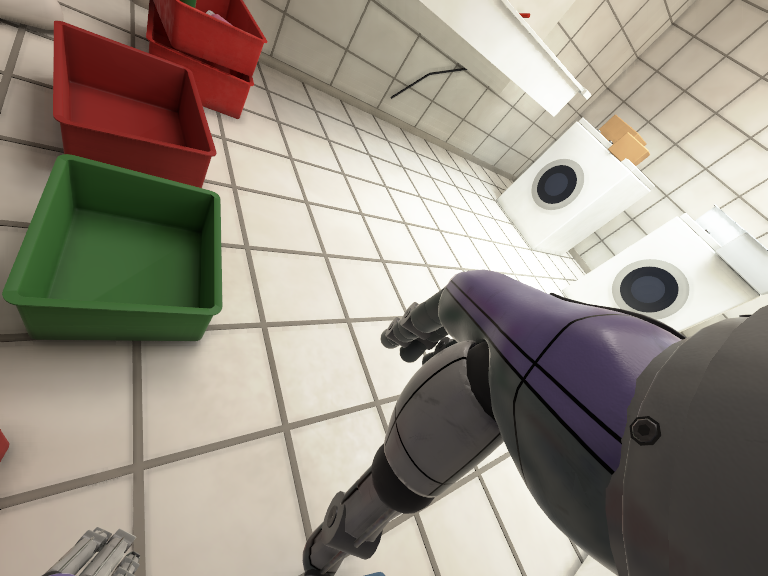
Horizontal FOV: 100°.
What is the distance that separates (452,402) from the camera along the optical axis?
0.084 meters

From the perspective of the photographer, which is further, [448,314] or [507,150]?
[507,150]

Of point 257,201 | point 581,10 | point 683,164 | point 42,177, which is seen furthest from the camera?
point 683,164

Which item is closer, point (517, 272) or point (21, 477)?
point (21, 477)

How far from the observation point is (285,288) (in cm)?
108.2

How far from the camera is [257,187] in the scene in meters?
1.300

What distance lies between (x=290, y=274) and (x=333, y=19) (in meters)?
1.767

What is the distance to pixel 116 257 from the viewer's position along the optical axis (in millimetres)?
830

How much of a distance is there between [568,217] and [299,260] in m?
2.299

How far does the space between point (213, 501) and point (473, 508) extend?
2.442 ft

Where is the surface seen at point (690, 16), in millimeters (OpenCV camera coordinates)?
(2635, -2334, 2774)

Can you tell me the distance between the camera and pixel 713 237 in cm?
216.0

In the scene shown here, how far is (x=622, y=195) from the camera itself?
99.54 inches

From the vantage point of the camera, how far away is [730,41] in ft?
8.495

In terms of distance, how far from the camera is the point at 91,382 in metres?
0.666

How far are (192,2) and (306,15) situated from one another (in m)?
0.724

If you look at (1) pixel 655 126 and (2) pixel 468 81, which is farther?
(1) pixel 655 126

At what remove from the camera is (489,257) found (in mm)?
2189

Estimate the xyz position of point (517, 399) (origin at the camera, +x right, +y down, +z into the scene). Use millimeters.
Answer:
(27, 23, 66)

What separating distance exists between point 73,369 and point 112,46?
41.81 inches

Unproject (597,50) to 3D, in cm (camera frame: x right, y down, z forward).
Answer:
(186.5, -207.5, 281.9)

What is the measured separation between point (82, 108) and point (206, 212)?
57.1 centimetres

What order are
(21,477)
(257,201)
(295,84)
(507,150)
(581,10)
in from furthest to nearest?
(507,150) > (581,10) > (295,84) > (257,201) > (21,477)
